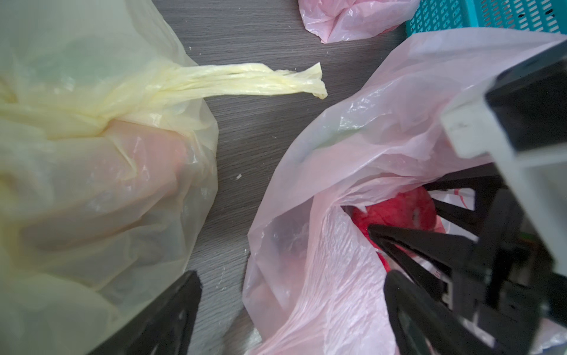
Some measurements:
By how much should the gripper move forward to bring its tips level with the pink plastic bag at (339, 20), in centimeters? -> ~25.9 cm
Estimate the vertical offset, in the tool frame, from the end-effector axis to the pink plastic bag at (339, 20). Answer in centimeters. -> 13.8 cm up
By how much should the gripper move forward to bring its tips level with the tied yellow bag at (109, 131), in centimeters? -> ~4.9 cm
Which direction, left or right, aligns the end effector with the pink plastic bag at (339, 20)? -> right
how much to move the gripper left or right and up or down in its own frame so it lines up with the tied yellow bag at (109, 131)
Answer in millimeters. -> 102 mm left and 56 mm up
